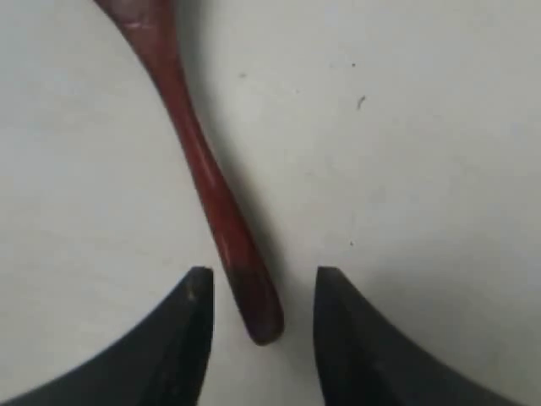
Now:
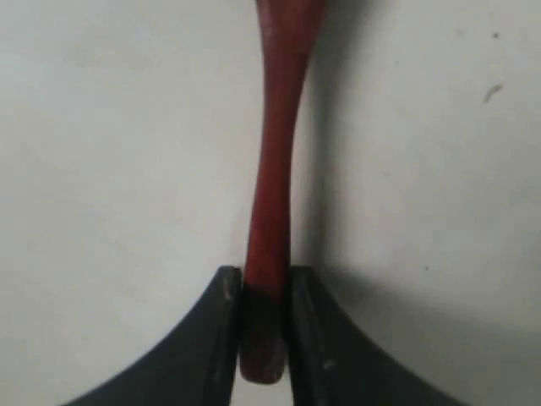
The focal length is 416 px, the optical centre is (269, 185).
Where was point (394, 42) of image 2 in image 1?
[293, 77]
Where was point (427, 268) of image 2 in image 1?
[350, 243]
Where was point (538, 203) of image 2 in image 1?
[406, 174]
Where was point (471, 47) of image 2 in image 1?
[340, 75]
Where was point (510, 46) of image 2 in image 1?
[363, 71]
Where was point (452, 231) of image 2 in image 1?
[360, 208]
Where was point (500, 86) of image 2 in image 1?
[364, 98]
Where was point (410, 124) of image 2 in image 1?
[315, 133]
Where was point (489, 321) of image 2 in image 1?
[401, 275]
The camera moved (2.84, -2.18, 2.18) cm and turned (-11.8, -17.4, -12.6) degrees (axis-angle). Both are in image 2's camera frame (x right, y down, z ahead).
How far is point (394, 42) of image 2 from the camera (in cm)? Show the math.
In image 1: (293, 77)
Lens distortion: small
Without the rotation = (293, 77) rotated by (11.8, 17.4, 12.6) degrees = (472, -9)
Disparity in x = 472 - 394 = 78 px
Pixels from centre = 472 - 269 = 203 px
Depth = (focal length * move right - pixels from centre * move ahead) / disparity = (416 * 2.84 - 203 * 2.18) / 78 = (1181.44 - 442.54) / 78 = 738.9 / 78 = 9.5 cm
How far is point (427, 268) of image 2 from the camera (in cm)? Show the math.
In image 1: (350, 243)
Lens distortion: small
Without the rotation = (350, 243) rotated by (11.8, 17.4, 12.6) degrees = (484, 191)
Disparity in y = 191 - 268 = -77 px
Pixels from centre = 191 - 185 = 6 px
Depth = (focal length * move down - pixels from centre * move ahead) / disparity = (416 * (-2.18) - 6 * 2.18) / (-77) = (-906.88 - 13.08) / (-77) = -919.96 / (-77) = 11.9 cm
